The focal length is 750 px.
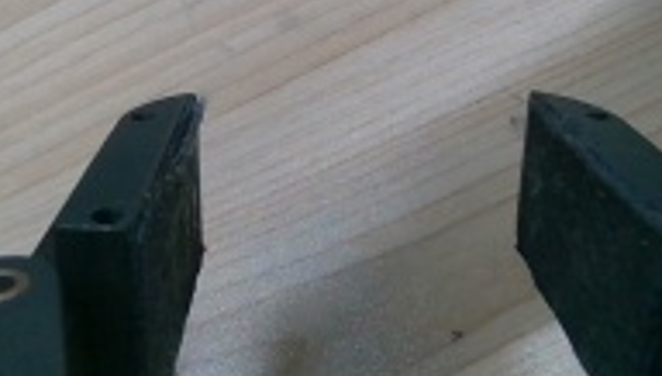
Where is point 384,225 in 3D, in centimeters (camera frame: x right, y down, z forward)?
(1.0, 0.7, 15.0)

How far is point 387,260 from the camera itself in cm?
14.7

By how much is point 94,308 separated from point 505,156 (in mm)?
100

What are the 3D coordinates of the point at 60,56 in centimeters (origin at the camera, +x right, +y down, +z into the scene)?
(-6.6, -3.2, 17.6)

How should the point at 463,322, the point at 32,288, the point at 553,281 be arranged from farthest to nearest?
the point at 463,322, the point at 553,281, the point at 32,288

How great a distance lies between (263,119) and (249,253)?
31 mm

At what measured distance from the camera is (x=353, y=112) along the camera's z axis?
16.2 cm

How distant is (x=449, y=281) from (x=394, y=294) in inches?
0.42

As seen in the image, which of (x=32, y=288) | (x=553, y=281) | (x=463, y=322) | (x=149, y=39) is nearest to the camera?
(x=32, y=288)

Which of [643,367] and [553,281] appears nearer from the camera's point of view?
[643,367]

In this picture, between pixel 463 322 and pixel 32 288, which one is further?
pixel 463 322

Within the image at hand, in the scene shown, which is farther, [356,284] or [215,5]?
[215,5]

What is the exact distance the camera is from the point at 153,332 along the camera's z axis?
79 millimetres

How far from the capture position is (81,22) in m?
0.181

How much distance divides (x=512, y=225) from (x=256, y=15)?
7.7 cm

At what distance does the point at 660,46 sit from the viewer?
0.162 metres

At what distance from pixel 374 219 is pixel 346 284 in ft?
0.047

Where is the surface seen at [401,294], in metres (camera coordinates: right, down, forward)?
(0.013, 0.020, 0.144)

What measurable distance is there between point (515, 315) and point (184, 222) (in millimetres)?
70

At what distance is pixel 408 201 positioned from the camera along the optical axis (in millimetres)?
151

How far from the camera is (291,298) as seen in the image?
145mm

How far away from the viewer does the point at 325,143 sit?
6.27 inches

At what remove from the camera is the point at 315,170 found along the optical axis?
156 mm
